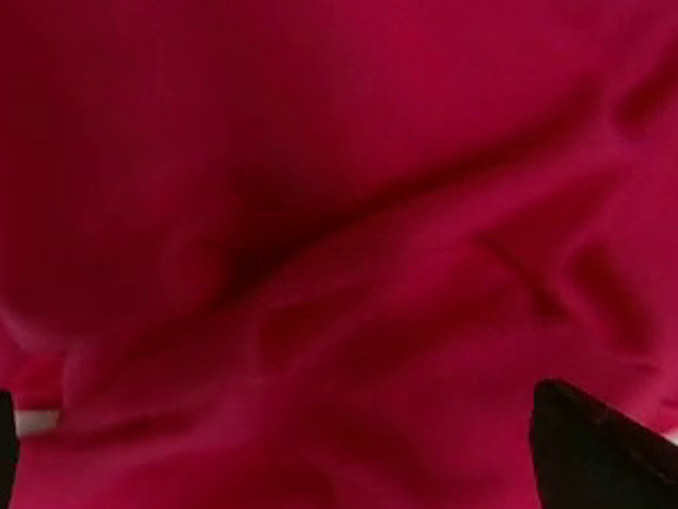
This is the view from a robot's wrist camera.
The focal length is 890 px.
Prompt: Which is closer to the camera if you compare the spot at pixel 37,23 and the spot at pixel 156,359? Reply in plain English.
Response: The spot at pixel 37,23 is closest.

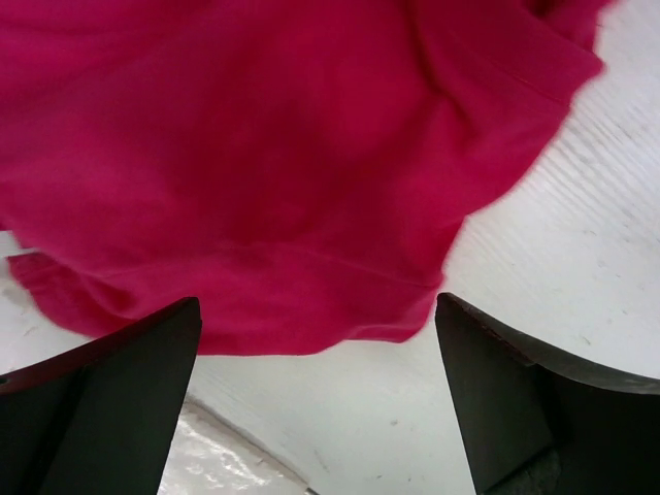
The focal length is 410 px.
Prompt: Which is closer to the camera if you compare the spot at pixel 8,156 and the spot at pixel 524,476? Reply in plain English.
Response: The spot at pixel 524,476 is closest.

